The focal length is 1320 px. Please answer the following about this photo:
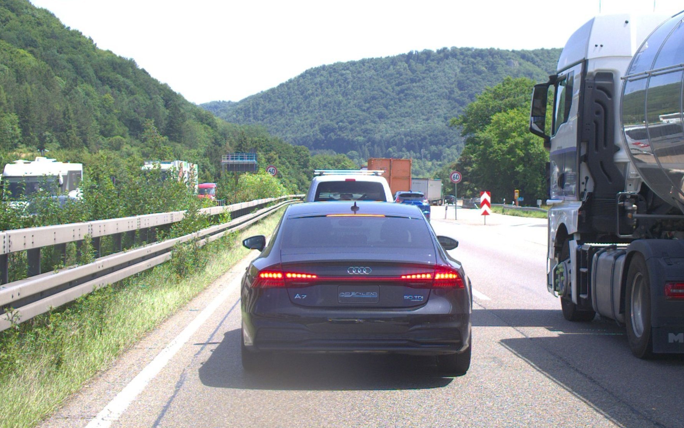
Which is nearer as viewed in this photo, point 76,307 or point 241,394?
point 241,394

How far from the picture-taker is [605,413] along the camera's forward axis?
9278 mm

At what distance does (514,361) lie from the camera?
12.1 m

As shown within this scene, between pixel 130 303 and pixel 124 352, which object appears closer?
pixel 124 352

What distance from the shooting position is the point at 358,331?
9.65 meters

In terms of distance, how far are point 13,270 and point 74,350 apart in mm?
1810

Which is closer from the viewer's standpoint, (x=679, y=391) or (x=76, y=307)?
(x=679, y=391)

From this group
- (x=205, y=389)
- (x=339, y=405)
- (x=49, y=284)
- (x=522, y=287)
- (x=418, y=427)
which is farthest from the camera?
(x=522, y=287)

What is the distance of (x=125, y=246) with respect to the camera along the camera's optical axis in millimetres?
18023

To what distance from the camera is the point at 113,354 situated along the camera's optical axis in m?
11.4

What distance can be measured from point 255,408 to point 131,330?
12.2ft

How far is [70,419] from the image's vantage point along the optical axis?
28.9 ft

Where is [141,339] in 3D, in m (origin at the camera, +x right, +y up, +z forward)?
(-1.95, -1.21, 12.78)

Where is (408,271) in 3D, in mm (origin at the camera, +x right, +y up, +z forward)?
(493, -424, 9769)

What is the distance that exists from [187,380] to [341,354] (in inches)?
66.5

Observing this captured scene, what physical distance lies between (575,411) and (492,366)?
8.47 feet

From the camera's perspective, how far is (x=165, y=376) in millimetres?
10999

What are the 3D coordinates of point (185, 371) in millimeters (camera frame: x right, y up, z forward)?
(-1340, -1335, 11301)

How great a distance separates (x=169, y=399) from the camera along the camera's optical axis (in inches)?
385

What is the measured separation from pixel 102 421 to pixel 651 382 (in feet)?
14.9

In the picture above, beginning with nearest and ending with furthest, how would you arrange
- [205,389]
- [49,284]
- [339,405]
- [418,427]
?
[418,427] < [339,405] < [205,389] < [49,284]

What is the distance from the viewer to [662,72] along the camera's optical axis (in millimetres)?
12395

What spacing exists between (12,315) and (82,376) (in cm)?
73
